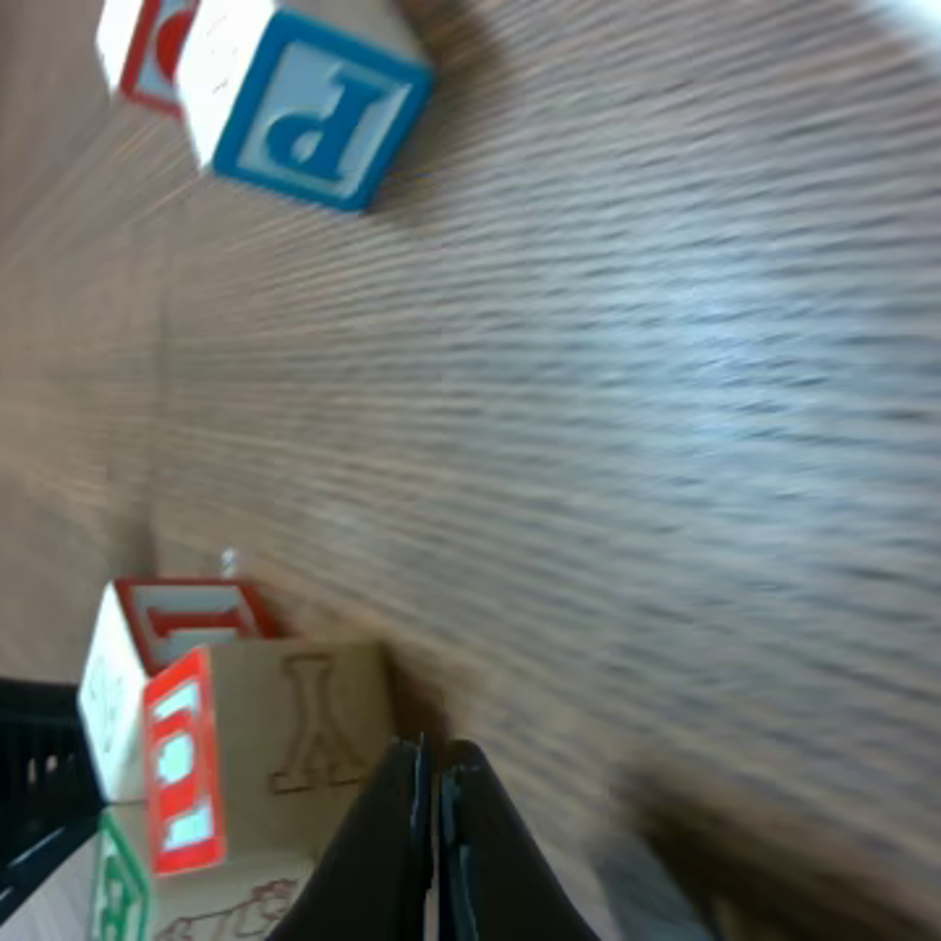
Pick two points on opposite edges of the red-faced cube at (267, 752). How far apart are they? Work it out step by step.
Real span: about 3.0 cm
Opposite edges: (266, 644), (270, 861)
Span in the image = sqrt((270 - 266)^2 + (861 - 644)^2) = 217 px
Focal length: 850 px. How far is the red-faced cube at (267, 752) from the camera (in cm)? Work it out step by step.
Distance = focal length * real span / span in the image = 850 * 3.0 / 217 = 11.8 cm
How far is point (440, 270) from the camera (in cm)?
13.2
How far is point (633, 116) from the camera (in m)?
0.10
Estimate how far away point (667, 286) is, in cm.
9.6
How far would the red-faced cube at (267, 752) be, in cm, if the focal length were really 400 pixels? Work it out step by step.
Distance = focal length * real span / span in the image = 400 * 3.0 / 217 = 5.5 cm
